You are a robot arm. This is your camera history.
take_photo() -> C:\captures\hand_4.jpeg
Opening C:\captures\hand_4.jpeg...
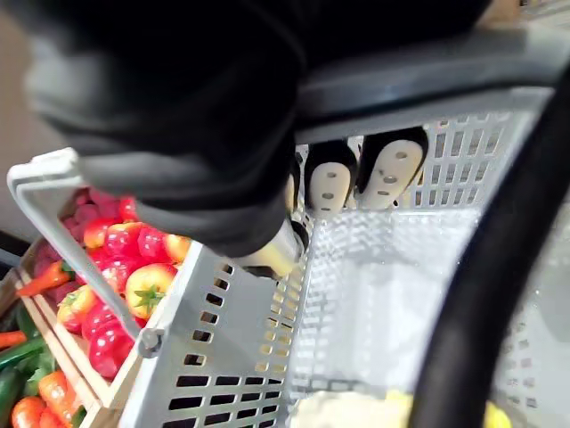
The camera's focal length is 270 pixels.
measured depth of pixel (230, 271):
8.4 inches
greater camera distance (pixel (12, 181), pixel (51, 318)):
pixel (51, 318)
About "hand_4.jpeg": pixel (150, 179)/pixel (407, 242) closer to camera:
pixel (150, 179)
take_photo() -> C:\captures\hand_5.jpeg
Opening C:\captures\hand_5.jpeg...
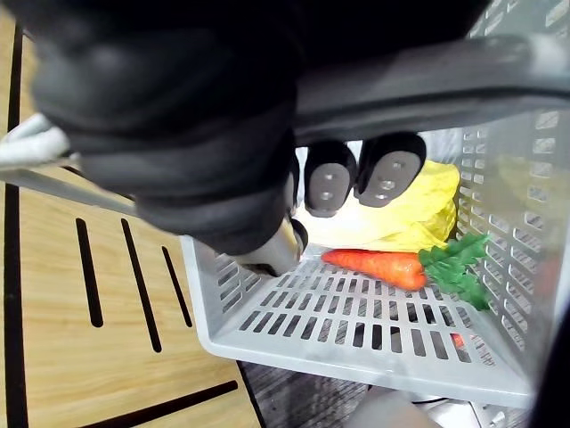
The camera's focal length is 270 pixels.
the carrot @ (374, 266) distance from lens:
12.2 inches
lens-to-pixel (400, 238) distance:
11.6 inches
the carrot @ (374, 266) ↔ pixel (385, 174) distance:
9.3 inches
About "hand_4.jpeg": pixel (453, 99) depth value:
2.6 inches
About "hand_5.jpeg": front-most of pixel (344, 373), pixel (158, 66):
pixel (158, 66)
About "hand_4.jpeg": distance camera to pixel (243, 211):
2.6 inches
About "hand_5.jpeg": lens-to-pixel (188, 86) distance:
1.7 inches
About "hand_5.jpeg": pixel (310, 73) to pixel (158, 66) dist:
1.5 inches
